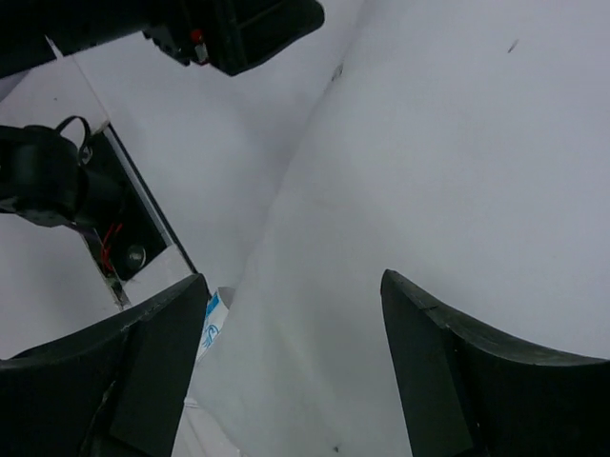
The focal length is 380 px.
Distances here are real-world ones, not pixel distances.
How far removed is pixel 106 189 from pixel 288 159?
0.218 meters

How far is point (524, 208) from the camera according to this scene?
0.297 metres

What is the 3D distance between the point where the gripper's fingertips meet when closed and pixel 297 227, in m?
0.207

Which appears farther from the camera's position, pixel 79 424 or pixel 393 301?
pixel 393 301

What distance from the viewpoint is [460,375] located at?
0.074 metres

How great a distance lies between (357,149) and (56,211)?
11.81 inches

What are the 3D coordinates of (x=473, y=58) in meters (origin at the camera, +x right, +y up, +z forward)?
(0.154, 0.153, 0.333)

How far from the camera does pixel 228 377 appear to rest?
356 millimetres

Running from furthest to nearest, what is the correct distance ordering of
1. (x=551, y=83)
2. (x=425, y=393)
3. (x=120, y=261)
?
(x=120, y=261), (x=551, y=83), (x=425, y=393)

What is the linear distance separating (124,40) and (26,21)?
1.330 ft

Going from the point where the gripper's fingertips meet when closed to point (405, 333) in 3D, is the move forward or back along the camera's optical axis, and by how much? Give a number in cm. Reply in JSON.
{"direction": "back", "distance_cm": 3.3}

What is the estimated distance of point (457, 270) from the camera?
0.304 metres

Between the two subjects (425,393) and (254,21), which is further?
(254,21)

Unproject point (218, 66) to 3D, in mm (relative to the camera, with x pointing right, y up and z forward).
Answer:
(-48, 93, 215)

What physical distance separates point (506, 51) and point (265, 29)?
9.11 inches

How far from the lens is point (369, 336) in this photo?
0.317 m

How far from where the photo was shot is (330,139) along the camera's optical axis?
0.358 meters

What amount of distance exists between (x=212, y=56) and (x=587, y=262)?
30.0 centimetres

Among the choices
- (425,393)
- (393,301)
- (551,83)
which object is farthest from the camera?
(551,83)

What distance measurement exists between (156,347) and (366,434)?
10.47 inches

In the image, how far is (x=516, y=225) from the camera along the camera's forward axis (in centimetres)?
29.7

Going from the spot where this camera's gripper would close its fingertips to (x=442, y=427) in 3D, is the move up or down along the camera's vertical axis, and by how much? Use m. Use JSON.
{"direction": "down", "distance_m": 0.026}

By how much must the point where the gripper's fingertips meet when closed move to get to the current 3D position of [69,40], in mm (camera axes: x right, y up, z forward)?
(-116, 117, 45)

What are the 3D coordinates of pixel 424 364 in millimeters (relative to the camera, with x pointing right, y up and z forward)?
(32, -35, 97)

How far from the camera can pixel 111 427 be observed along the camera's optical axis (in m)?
0.077

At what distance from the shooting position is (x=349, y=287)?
1.076 ft
